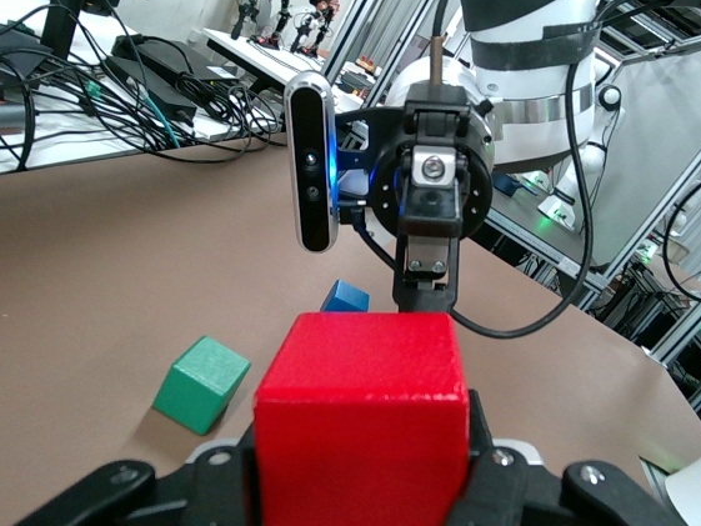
Input: If someone who confuses left with right were asked to point at the object on the left here, which would they point at, the green cube located at [201, 382] or the red block located at [362, 397]?
(1) the green cube
(2) the red block
Output: (2) the red block
Input: Drawing a vertical divider line midway between the red block located at [362, 397] and the green cube located at [201, 382], which side of it is the green cube located at [201, 382] on, left or right?
(1) right
(2) left
Output: (2) left
